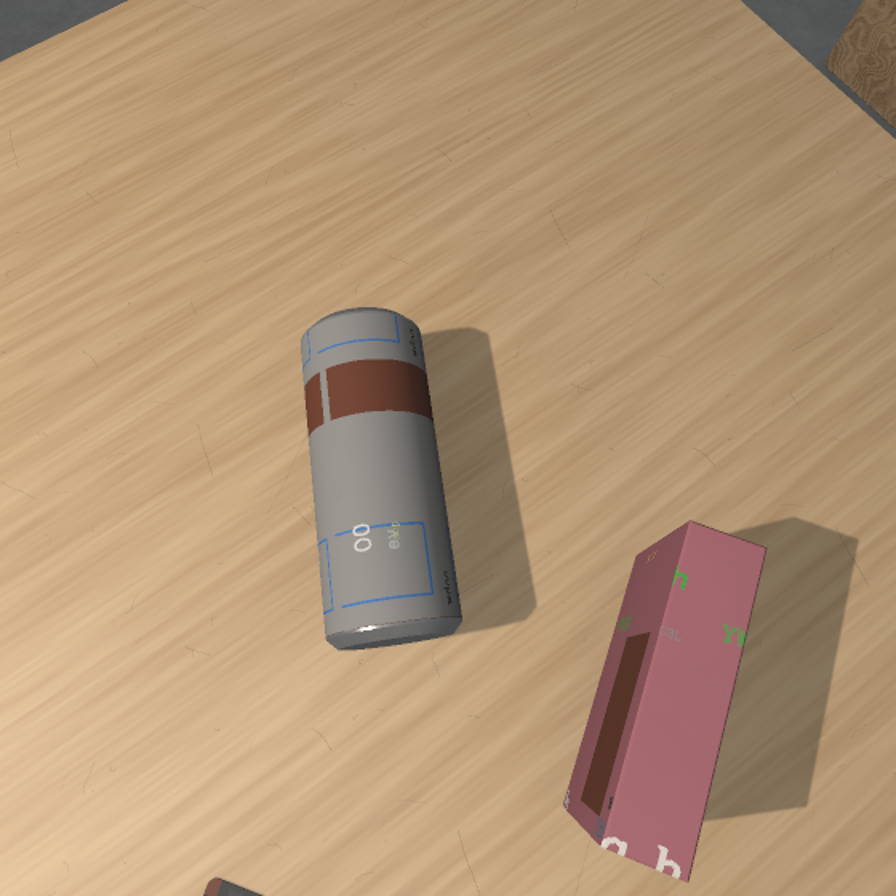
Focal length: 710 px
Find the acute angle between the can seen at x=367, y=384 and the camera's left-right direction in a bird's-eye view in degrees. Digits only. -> 82
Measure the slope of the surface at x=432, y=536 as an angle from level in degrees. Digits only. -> 48
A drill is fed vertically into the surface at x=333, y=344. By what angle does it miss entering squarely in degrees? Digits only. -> 22
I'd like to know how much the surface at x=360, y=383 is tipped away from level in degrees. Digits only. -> 1
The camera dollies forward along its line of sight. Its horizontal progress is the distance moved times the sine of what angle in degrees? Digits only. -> 18
